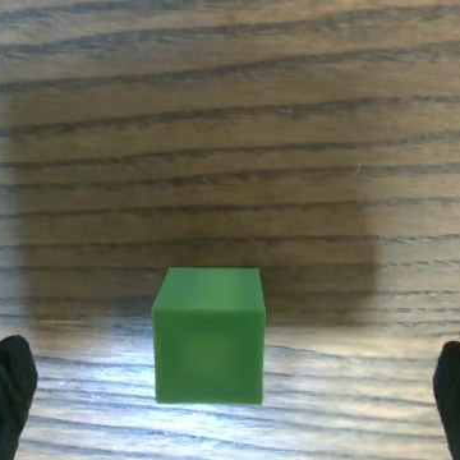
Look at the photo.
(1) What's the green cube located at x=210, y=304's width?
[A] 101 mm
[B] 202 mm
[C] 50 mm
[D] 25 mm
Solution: D
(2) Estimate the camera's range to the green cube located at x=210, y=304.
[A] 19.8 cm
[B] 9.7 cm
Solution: B
